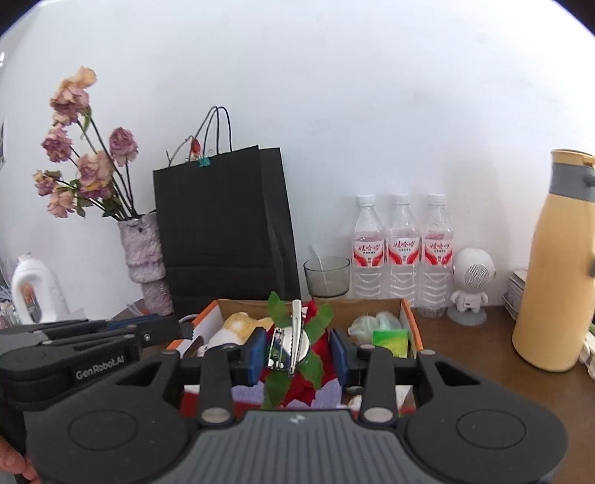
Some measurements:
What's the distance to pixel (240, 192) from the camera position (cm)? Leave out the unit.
42.4
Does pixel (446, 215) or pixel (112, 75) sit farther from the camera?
pixel (112, 75)
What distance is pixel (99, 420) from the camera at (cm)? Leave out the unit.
4.4
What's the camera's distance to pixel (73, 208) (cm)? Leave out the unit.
44.7
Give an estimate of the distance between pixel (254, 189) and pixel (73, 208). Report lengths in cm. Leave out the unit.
42.9
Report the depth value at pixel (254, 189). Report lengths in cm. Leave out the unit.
41.2
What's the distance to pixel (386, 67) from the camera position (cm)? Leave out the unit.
38.3
